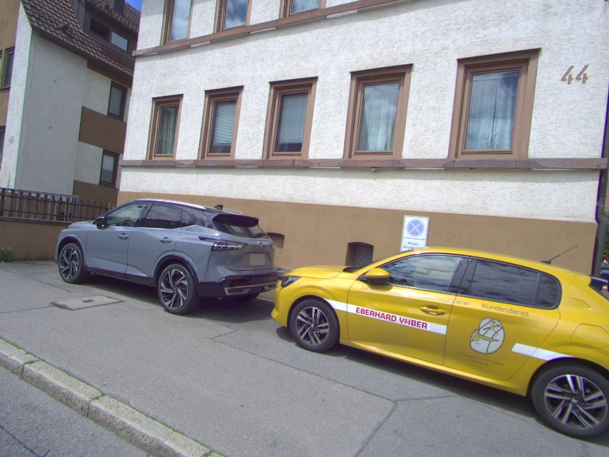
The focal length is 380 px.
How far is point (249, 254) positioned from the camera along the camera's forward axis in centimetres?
563

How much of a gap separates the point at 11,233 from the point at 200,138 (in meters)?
4.63

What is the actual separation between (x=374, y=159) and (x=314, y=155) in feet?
4.08

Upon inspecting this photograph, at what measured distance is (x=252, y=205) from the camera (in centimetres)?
790

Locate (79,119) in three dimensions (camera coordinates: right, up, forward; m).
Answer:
(-8.88, 4.15, 14.46)

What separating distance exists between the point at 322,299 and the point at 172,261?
98.6 inches

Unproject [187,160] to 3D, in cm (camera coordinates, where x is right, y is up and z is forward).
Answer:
(-278, 155, 880)

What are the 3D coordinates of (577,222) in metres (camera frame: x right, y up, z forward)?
(3.76, 0.08, 5.41)

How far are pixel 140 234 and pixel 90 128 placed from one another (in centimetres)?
1178

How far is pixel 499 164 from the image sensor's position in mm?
5833

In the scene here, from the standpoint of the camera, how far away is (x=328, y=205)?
23.4 ft

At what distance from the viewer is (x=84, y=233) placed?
6.33 meters

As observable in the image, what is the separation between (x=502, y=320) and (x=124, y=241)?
530cm

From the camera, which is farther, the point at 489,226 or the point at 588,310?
the point at 489,226

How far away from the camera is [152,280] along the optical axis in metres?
5.53

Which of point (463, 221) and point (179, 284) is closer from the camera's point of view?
point (179, 284)

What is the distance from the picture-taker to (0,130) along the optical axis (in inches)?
536

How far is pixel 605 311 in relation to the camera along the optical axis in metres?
3.48

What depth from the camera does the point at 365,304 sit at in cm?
420

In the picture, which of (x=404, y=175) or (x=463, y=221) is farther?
(x=404, y=175)

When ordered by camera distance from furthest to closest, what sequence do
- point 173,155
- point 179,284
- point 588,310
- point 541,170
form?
point 173,155 → point 541,170 → point 179,284 → point 588,310

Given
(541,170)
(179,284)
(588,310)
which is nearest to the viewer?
(588,310)

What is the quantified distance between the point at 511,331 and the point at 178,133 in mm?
8081
